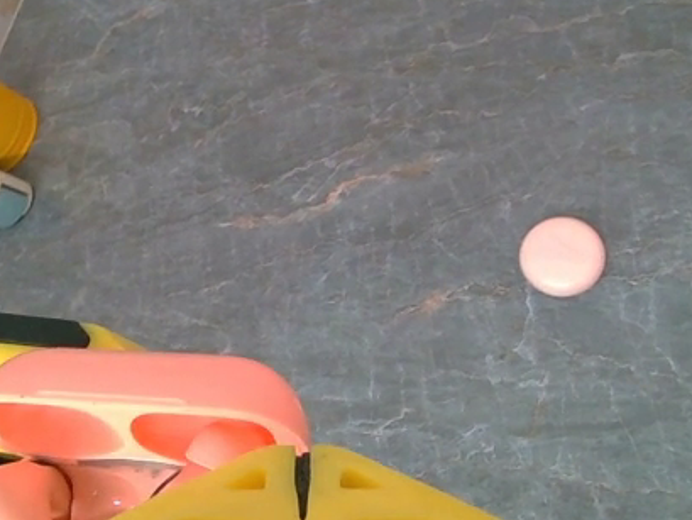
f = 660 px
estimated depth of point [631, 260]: 16 in.
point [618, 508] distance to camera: 15 in.
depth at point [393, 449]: 17 in.
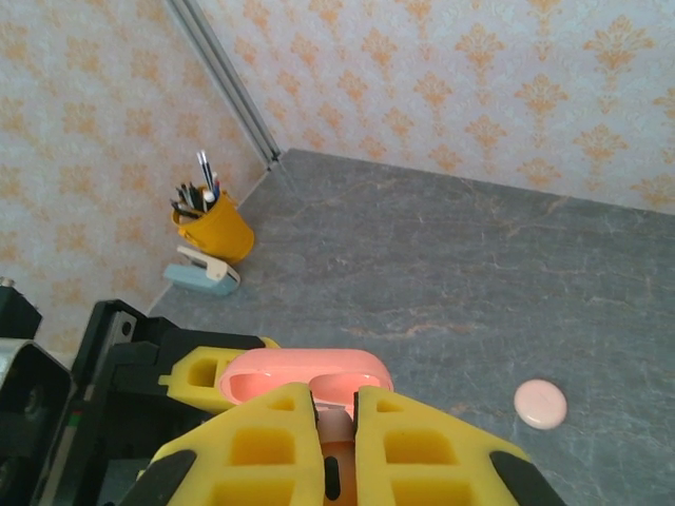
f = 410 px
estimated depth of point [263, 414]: 3 in.
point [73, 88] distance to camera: 24 in.
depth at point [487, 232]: 23 in.
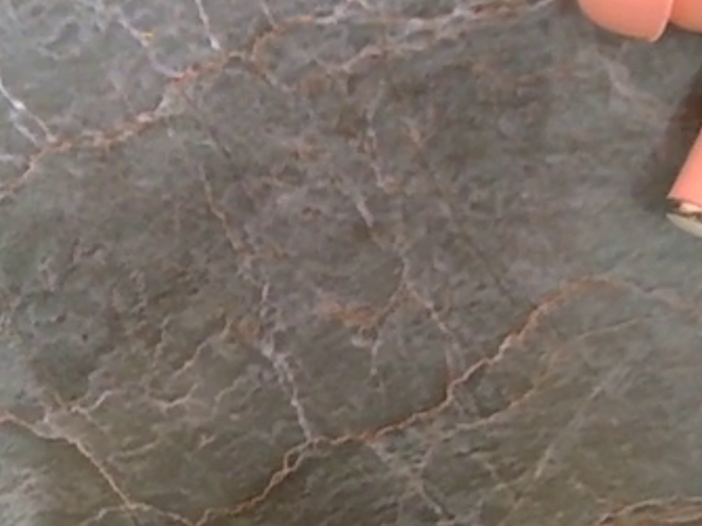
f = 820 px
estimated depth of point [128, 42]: 3 in.
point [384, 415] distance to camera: 3 in.
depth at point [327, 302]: 3 in.
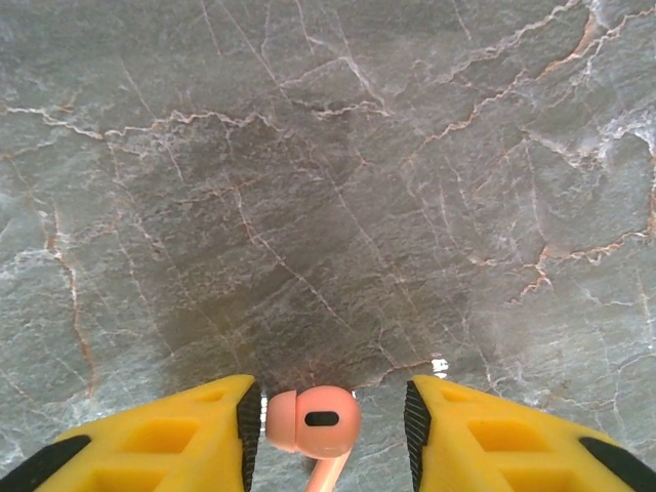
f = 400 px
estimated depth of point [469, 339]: 4 in.
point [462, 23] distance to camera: 3 in.
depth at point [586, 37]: 3 in.
